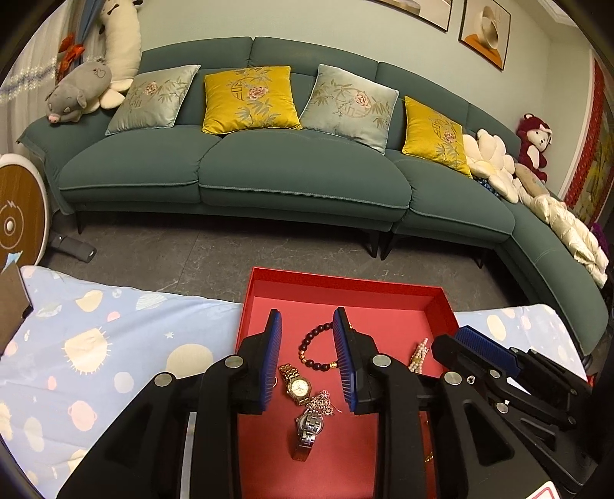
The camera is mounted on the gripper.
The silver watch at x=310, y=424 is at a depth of 6.5 inches.
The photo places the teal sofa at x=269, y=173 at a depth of 26.2 inches.
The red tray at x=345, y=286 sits 10.5 inches from the camera.
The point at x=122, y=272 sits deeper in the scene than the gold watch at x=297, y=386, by 19.8 inches.
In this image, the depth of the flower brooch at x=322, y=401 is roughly 7.6 inches.
